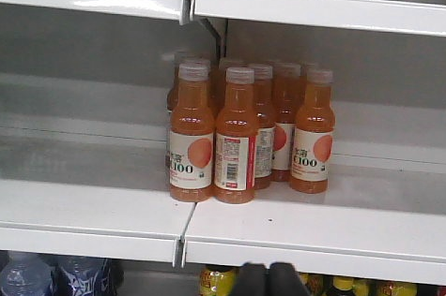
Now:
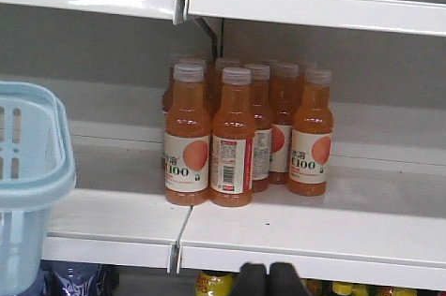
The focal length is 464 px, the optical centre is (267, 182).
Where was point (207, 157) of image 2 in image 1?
[210, 155]
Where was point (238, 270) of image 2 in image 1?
[241, 265]
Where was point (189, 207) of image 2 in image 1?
[193, 203]
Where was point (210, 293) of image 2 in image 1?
[213, 288]
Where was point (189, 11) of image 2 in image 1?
[195, 12]
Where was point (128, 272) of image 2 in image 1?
[132, 269]
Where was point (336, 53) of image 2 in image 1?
[338, 53]
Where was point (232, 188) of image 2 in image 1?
[235, 185]
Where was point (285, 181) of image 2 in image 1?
[288, 178]
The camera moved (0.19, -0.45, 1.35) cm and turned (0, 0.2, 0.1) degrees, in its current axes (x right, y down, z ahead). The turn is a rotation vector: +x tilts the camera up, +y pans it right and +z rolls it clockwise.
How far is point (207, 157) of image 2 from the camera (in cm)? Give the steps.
Match in image 1: (210, 155)
Lens distortion: small
With the camera's turn undone = (210, 155) rotated by (0, -0.2, -0.1) degrees = (208, 155)
Disparity in y = 155 − 157 = -2 px, too small to triangulate
Estimated depth ≈ 66.5 cm
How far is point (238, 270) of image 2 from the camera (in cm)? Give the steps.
Match in image 1: (241, 265)
Lens distortion: small
With the camera's turn undone = (241, 265) rotated by (0, -0.2, -0.1) degrees = (240, 265)
Disparity in y = 265 − 270 = -5 px, too small to triangulate
Estimated depth ≈ 58.7 cm
